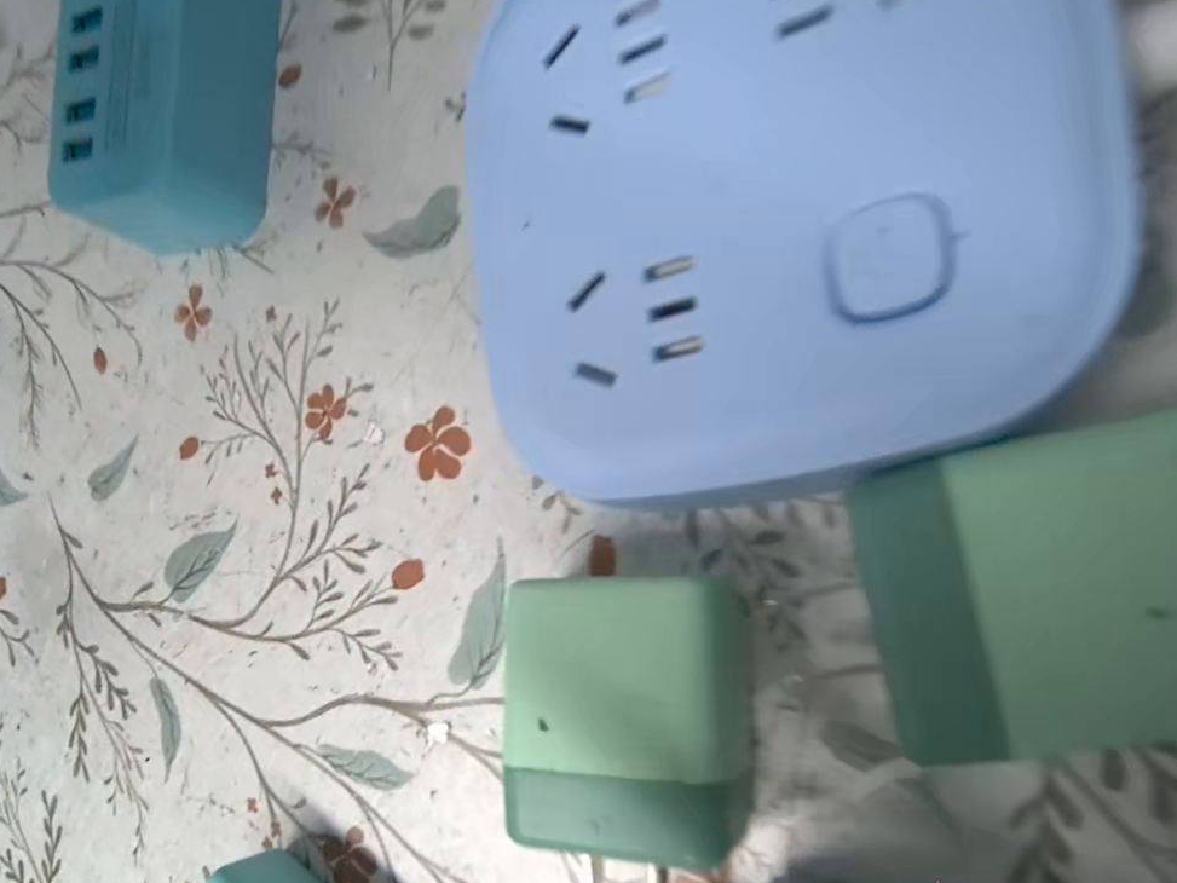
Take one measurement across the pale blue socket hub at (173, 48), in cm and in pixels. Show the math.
Actual span ≈ 5.7 cm
Edges: (57, 40), (275, 55)
Apparent span = sqrt((275 - 57)^2 + (55 - 40)^2) = 219 px
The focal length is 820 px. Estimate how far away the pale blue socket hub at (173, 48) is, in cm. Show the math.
Distance from the camera = focal length * actual span / apparent span = 820 * 5.7 / 219 = 21.3 cm
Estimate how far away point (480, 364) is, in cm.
18.6
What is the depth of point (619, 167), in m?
0.14
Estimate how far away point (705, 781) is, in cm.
13.4
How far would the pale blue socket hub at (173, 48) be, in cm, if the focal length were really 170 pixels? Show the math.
Distance from the camera = focal length * actual span / apparent span = 170 * 5.7 / 219 = 4.4 cm
